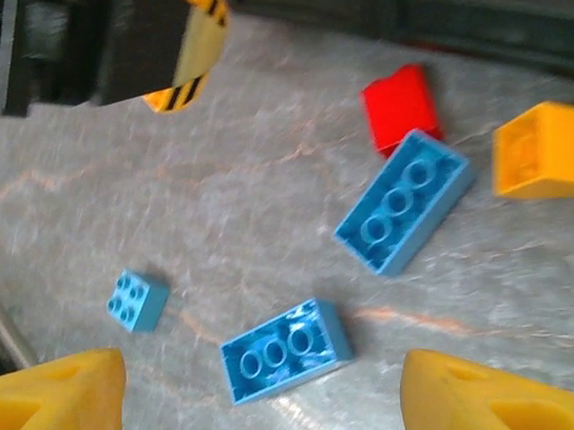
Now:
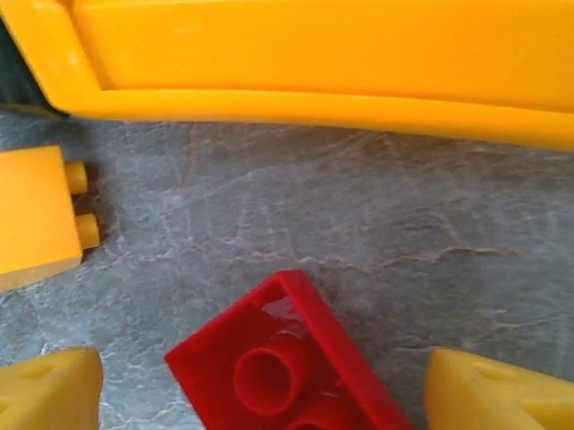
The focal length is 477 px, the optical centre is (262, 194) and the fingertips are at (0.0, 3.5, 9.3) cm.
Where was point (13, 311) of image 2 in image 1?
[510, 213]
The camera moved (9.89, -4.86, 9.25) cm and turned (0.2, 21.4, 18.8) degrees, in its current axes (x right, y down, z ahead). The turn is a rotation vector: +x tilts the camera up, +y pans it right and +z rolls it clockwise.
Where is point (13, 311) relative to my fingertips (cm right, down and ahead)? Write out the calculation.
Match in image 1: (510, 213)
Lens distortion: small
With the camera's turn undone = (510, 213) rotated by (-0.2, -21.4, -18.8) degrees = (310, 168)
Shift in x = 310 − 13 = 297 px
Pixels from centre = 310 − 262 = 48 px
Depth = (focal length × move right − pixels from centre × move ahead) / shift = (477 × 9.89 − 48 × 9.25) / 297 = (4717.53 − 444) / 297 = 4273.53 / 297 = 14.4 cm
Right of the camera = (x − centre x) × depth / focal length = (13 − 262) × 14.4 / 477 = -7.5 cm
Down from the camera = (y − centre y) × depth / focal length = (311 − 194) × 14.4 / 477 = 3.5 cm
Offset = (right, down, depth) − fingertips = (-7.5, 3.5, 14.4) − (0.0, 3.5, 9.3) = (-7.5, 0.0, 5.1) cm
Between the fingers? no
